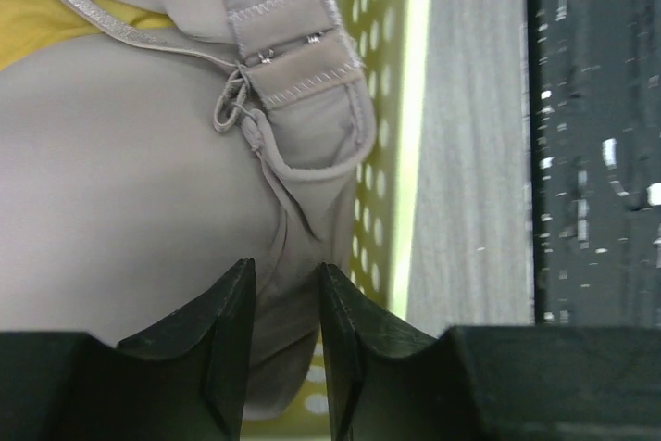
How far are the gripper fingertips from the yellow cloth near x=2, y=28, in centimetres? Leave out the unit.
13.1
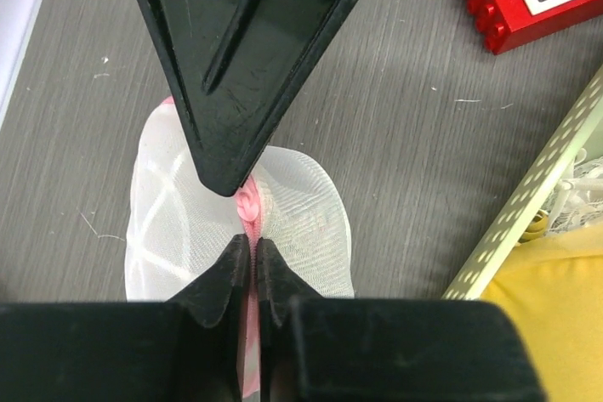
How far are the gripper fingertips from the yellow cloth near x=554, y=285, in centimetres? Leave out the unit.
18.6
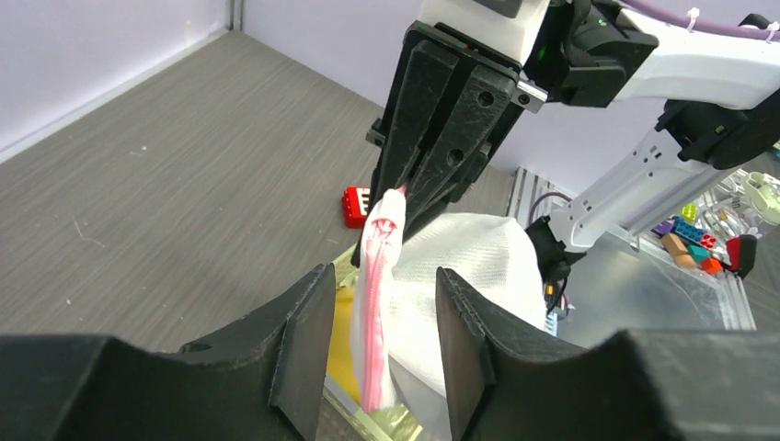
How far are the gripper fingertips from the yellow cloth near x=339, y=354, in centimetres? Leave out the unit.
36.9
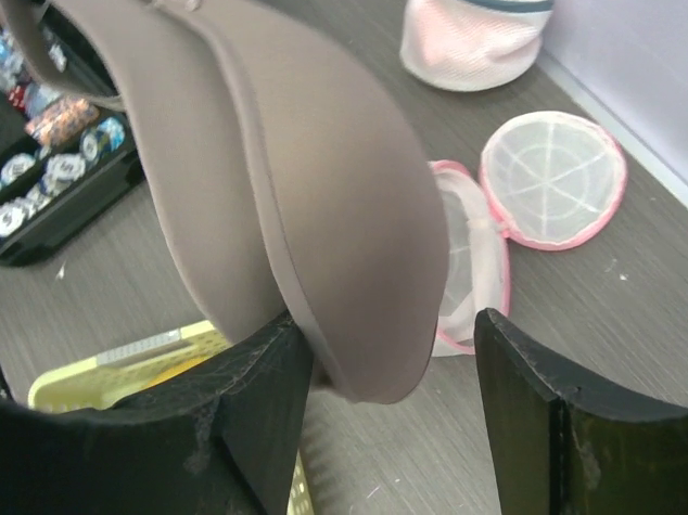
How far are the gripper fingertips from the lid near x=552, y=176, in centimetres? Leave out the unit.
42.3
